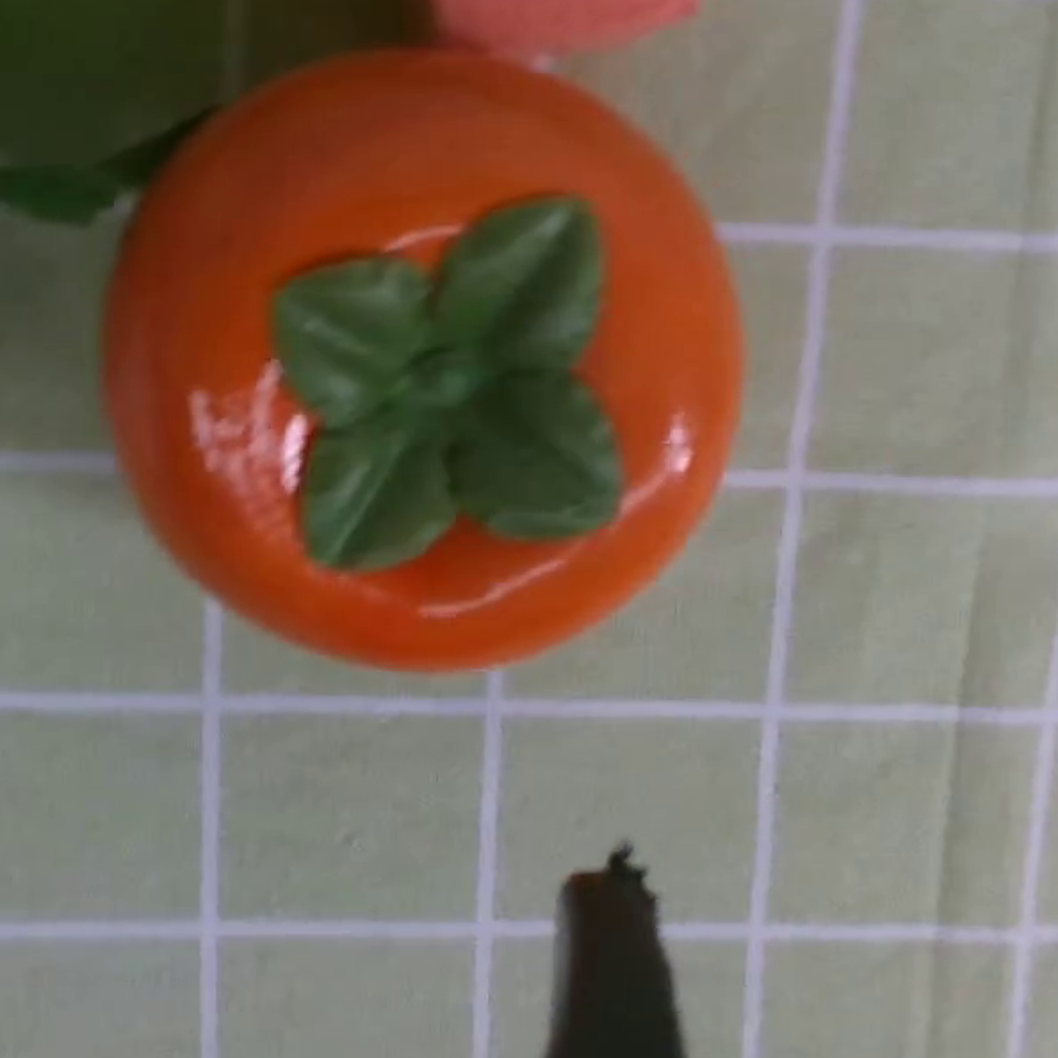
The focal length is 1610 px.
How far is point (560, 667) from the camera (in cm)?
27.3
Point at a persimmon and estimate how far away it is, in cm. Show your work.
Pixel: (383, 146)
Edges: (105, 359), (740, 359)
Apparent size = 740 - 105 = 635 px
Actual size ~ 8.4 cm
Depth = focal length * actual size / apparent size = 1610 * 8.4 / 635 = 21.3 cm
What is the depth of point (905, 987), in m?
0.285
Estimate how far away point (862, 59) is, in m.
0.256
